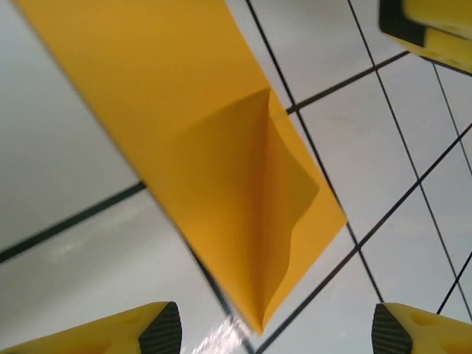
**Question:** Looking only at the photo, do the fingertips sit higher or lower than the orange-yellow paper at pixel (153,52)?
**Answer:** lower

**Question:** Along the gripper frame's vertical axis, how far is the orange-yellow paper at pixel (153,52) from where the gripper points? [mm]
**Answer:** up by 59 mm

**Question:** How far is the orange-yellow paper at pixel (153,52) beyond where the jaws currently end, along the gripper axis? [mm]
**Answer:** 102 mm

